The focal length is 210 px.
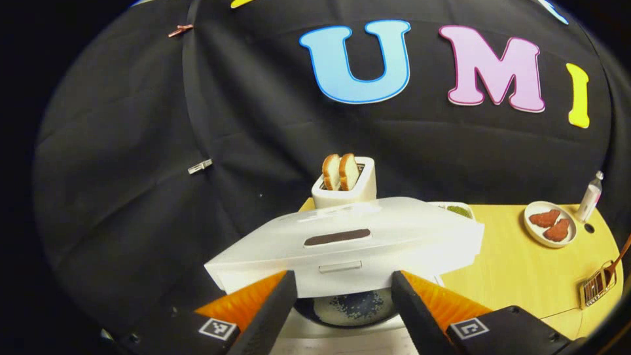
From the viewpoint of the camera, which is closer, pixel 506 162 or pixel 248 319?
pixel 248 319

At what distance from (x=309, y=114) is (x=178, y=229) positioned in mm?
663

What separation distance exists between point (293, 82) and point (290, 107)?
9.3cm

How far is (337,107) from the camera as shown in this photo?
1.932 ft

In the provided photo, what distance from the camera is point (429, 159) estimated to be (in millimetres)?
561

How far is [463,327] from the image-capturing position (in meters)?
0.051

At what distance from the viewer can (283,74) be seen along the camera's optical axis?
58.8 cm

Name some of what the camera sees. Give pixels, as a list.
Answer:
- rice cooker [345,248]

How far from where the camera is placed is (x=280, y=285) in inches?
4.95

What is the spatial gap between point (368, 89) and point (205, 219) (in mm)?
795

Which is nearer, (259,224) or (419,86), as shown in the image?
(419,86)

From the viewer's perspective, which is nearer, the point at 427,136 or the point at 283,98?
the point at 427,136

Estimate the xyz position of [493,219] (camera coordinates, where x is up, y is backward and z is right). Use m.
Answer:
(-0.130, -0.430, 0.509)

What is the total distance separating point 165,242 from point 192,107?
581 millimetres

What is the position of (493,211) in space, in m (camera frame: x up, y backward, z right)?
(-0.109, -0.459, 0.537)

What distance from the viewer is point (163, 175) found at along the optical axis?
1.994ft

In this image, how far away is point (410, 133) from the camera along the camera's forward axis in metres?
0.548

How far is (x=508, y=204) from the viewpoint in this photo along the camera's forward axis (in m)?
0.495
